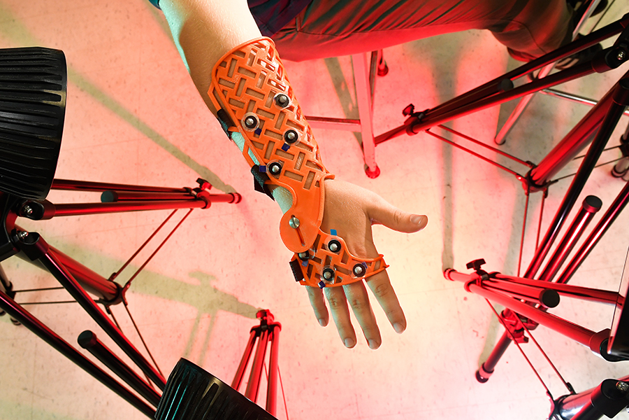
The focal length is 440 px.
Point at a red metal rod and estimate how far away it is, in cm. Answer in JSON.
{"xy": [526, 309], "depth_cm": 87.0}
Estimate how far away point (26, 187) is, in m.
0.618
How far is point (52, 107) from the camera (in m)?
0.579
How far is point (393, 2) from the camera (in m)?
0.906
